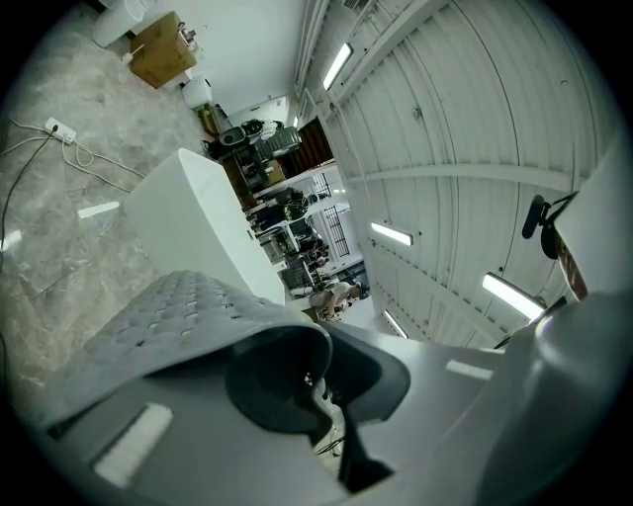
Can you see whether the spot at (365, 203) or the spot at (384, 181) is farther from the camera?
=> The spot at (365, 203)
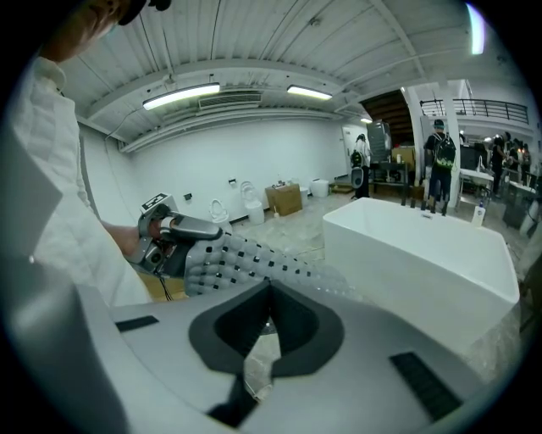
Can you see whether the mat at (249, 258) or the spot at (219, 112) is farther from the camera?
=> The spot at (219, 112)
